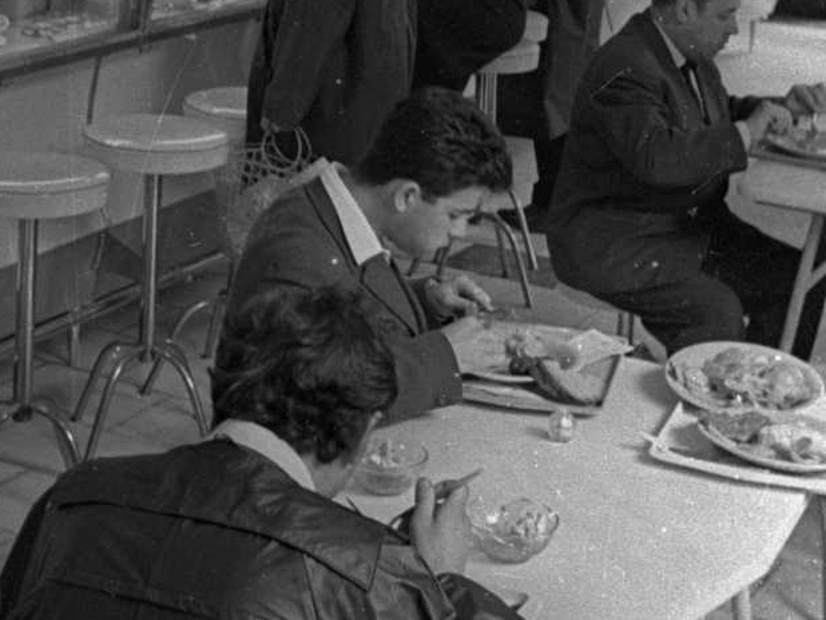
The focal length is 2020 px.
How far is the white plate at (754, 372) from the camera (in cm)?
255.5
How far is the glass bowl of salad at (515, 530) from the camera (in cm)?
205.9
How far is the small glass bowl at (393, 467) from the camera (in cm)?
221.1
